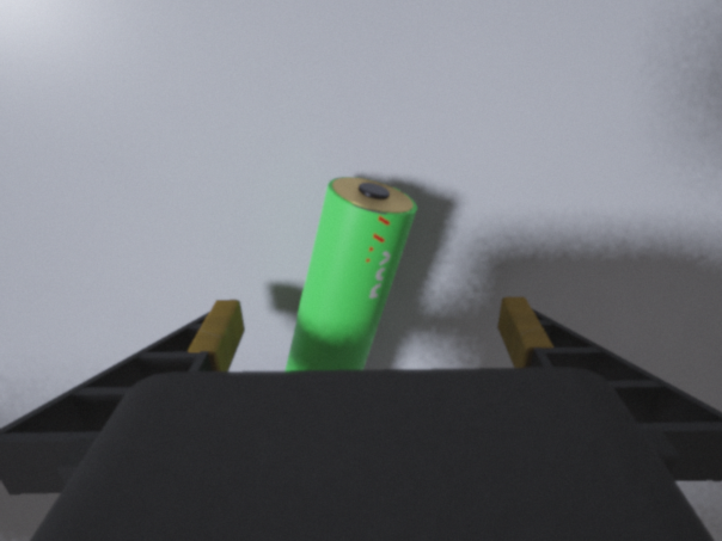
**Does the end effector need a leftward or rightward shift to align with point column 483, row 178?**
right

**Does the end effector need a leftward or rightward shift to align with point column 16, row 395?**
left

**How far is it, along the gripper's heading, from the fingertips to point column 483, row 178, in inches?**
approximately 0.4 in

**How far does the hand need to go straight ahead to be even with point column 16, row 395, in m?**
approximately 0.013 m

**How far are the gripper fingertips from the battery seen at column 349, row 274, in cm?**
approximately 2.1 cm

